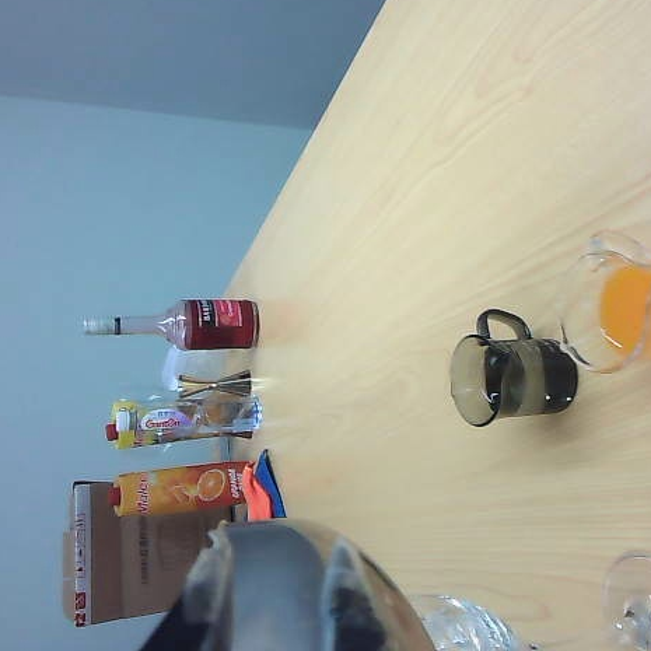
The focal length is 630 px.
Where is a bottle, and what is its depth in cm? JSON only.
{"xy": [196, 322], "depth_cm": 110.6}
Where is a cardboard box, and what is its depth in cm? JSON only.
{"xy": [128, 563], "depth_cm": 122.4}
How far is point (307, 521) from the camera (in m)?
0.904
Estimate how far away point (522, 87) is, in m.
0.459
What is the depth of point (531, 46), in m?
0.451
